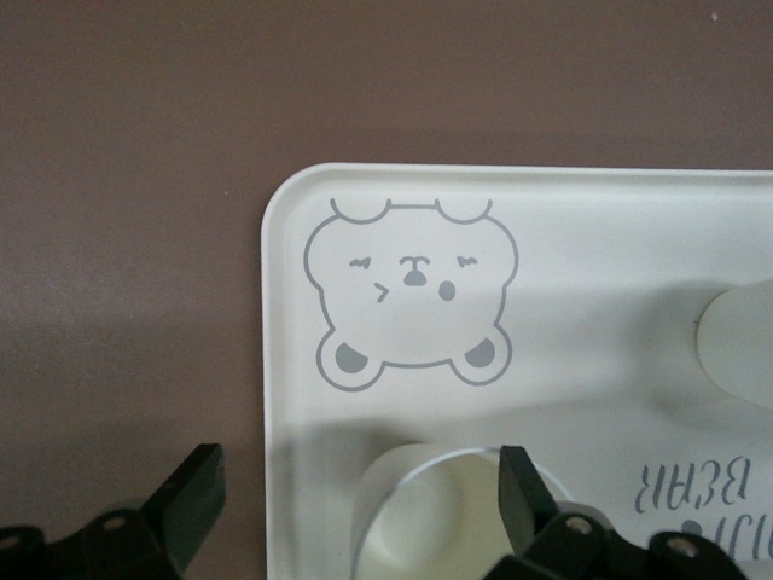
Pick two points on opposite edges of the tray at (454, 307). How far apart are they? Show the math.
Real size: about 21.9 cm
Edge pixels: (265, 372), (701, 372)
Apparent size = 701 - 265 = 436 px
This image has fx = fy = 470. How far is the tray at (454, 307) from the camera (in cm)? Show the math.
Depth = focal length * real size / apparent size = 470 * 21.9 / 436 = 23.6 cm
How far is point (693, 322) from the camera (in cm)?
24.1
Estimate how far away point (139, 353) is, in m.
0.210
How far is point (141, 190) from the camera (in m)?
0.213
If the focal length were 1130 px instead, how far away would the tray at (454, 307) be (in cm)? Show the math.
Depth = focal length * real size / apparent size = 1130 * 21.9 / 436 = 56.8 cm
